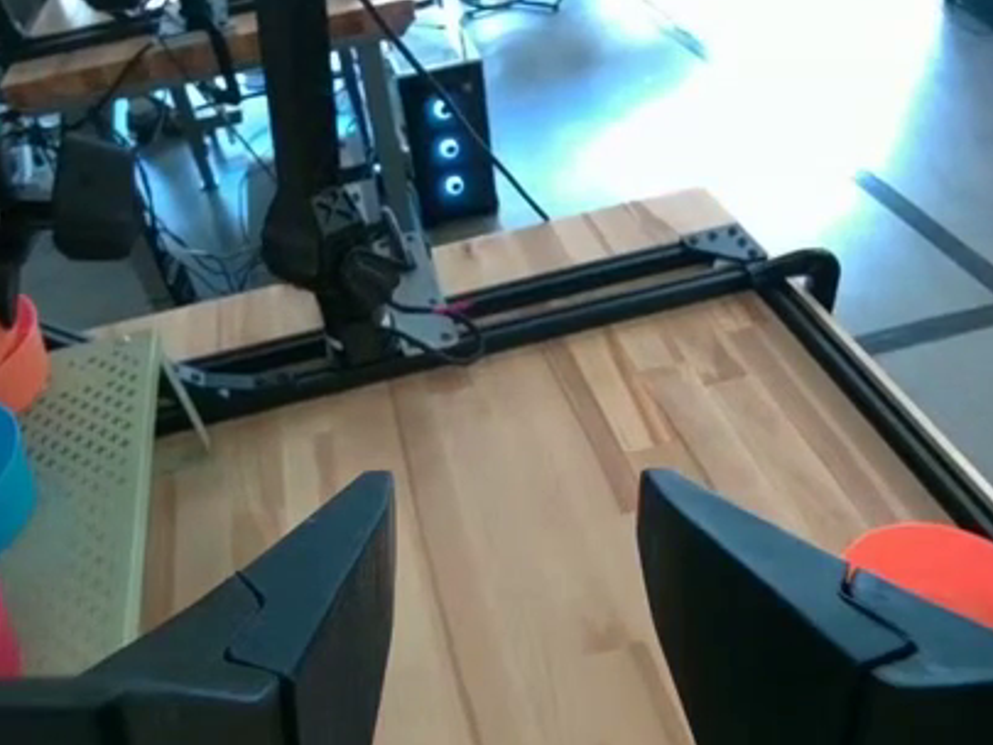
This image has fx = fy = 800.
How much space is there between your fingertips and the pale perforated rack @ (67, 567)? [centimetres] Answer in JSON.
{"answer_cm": 40.3}

